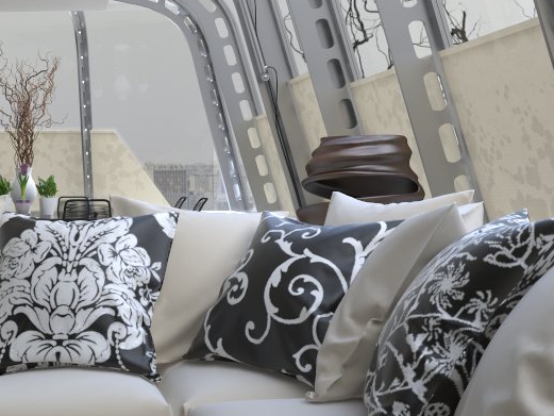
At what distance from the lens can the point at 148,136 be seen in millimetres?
11484

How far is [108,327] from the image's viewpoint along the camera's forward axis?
8.43 feet

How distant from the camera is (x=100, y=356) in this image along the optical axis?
2531 millimetres

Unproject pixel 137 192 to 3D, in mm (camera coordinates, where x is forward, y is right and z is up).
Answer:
(11636, -1730, 197)

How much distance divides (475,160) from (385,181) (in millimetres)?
732

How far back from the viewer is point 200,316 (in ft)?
9.18

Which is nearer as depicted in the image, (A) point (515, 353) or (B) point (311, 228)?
(A) point (515, 353)

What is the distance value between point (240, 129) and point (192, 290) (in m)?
6.95

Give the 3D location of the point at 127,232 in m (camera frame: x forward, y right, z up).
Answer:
(2.76, -0.44, -0.07)

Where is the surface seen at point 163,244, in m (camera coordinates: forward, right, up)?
(2.82, -0.34, -0.11)

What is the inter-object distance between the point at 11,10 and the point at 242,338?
8055mm

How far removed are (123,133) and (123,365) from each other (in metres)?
9.16

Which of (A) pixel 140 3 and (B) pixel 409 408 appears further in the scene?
(A) pixel 140 3

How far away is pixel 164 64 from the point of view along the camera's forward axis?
11217 millimetres

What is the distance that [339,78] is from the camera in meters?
6.80

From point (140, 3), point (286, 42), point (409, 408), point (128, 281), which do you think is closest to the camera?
point (409, 408)

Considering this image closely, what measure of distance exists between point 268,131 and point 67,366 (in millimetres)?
6833

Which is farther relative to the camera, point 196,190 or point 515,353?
point 196,190

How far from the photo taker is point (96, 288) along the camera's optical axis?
8.55ft

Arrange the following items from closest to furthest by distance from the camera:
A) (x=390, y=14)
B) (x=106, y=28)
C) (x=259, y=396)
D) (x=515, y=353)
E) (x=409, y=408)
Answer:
(x=515, y=353), (x=409, y=408), (x=259, y=396), (x=390, y=14), (x=106, y=28)

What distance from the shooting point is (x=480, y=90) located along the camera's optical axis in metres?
4.88

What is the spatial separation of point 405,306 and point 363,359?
339 millimetres

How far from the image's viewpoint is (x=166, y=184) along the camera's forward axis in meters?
11.7
